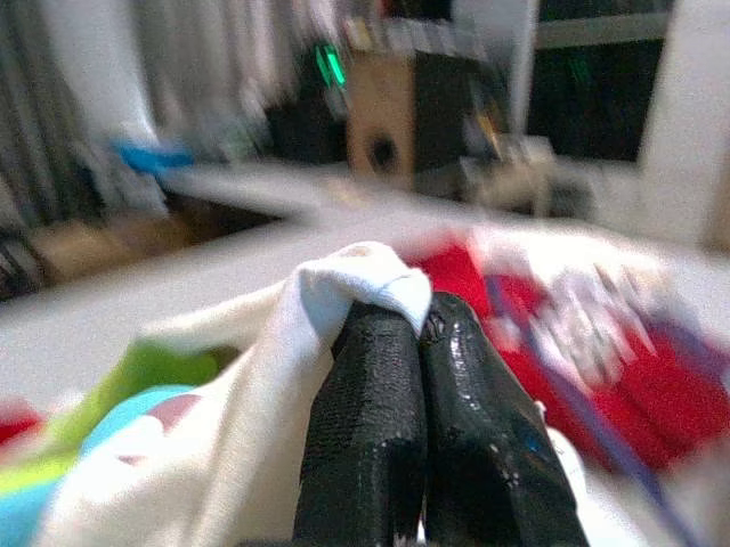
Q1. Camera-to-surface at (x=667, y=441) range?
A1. 0.318m

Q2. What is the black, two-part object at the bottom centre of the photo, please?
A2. It is the gripper, with its two black fingers.

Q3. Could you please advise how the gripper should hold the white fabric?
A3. Gently but firmly, without pulling hard

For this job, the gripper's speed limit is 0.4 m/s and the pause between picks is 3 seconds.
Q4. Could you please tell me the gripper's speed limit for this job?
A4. The gripper's speed limit is 0.4 m/s.

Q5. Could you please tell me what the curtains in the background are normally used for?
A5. Covering windows and blocking light

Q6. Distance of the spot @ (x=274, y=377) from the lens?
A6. 0.084m

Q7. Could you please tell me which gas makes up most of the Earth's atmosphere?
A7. Nitrogen makes up most of the Earth's atmosphere.

